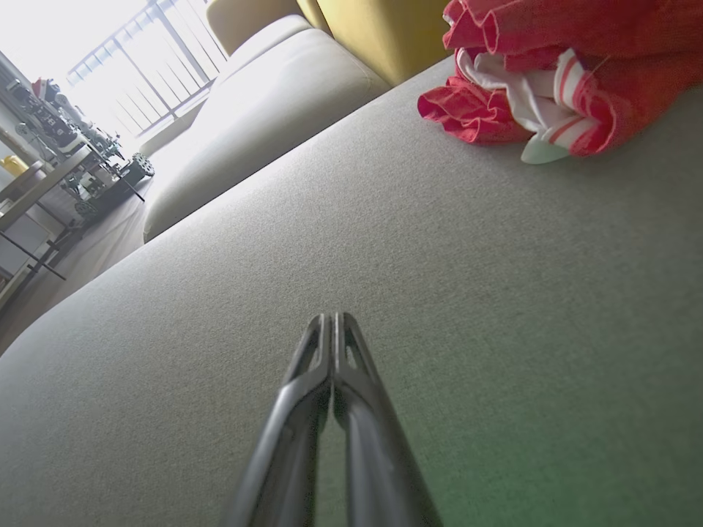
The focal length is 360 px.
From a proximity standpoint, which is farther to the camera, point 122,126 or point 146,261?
point 122,126

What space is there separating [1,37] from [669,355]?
4255 mm

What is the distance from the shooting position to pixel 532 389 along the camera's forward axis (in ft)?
0.50

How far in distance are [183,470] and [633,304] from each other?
0.791 ft

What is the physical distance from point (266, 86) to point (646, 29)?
2.635ft

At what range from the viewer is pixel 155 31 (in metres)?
2.80

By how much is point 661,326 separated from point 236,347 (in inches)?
8.64

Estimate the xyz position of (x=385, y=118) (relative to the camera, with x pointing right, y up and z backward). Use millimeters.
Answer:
(33, 142, -357)

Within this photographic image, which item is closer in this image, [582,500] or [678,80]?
[582,500]

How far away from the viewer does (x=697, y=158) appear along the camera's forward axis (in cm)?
17.9

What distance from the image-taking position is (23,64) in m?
2.71

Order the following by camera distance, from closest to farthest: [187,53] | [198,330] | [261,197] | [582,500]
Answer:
[582,500], [198,330], [261,197], [187,53]

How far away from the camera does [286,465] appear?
0.06 meters

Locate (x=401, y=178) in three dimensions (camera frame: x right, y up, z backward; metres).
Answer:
(0.037, 0.063, -0.271)

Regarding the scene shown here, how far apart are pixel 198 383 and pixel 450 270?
176 millimetres

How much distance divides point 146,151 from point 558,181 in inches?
142.70

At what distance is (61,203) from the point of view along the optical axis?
241.7cm

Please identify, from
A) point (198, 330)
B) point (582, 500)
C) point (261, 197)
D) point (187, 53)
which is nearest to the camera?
point (582, 500)

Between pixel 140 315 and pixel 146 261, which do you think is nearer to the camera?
pixel 140 315

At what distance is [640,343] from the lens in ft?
0.48

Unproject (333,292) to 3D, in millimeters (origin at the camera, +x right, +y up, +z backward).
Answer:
(-12, -18, -228)

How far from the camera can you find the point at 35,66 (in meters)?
2.75

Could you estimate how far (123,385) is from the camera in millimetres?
271
